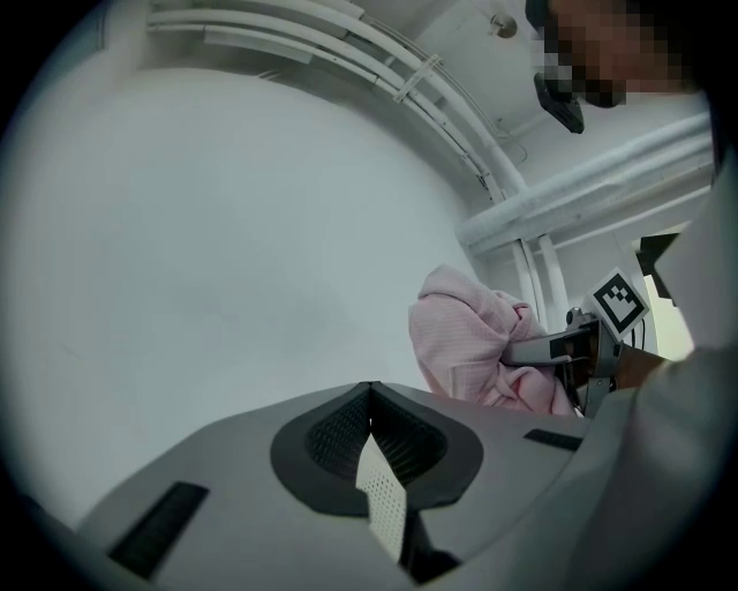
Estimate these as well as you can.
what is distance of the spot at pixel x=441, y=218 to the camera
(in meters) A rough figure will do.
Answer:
1.03
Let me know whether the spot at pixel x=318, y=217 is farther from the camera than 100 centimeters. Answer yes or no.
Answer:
No
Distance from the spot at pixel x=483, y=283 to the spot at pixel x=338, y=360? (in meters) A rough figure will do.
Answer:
1.27
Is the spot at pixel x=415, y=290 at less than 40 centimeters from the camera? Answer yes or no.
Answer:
No
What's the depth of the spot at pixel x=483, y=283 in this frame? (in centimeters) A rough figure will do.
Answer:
122
